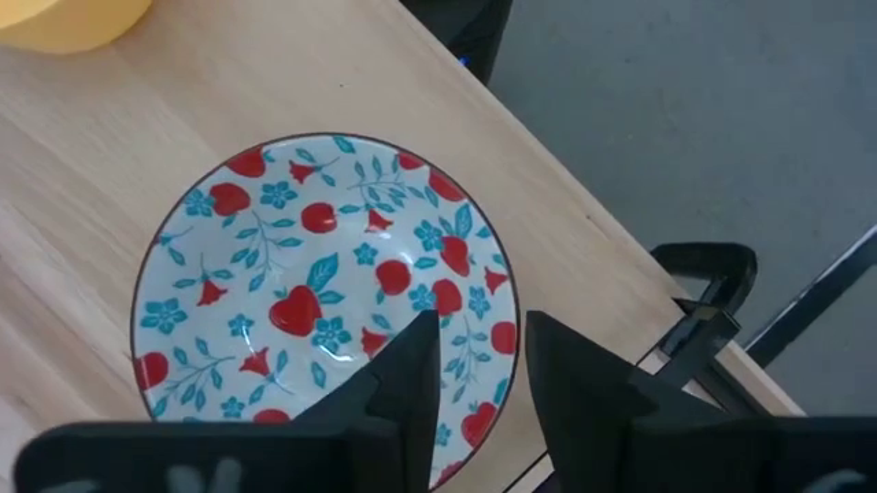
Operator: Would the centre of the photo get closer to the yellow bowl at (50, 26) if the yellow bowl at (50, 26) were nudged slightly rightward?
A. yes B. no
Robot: A
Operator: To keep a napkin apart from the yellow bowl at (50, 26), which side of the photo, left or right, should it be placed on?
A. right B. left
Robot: A
